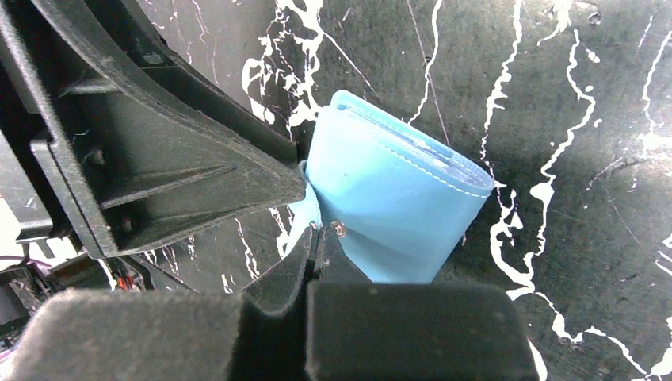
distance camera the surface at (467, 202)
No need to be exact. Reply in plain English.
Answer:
About 12cm from the camera.
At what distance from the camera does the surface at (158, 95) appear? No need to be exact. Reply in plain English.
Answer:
The surface at (158, 95) sits about 11cm away.
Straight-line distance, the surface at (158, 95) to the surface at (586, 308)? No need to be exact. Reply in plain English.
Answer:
The distance is about 17cm.
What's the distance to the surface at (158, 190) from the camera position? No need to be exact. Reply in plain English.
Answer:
Estimated at 13cm.
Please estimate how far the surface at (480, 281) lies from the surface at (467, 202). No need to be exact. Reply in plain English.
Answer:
I get 5cm.
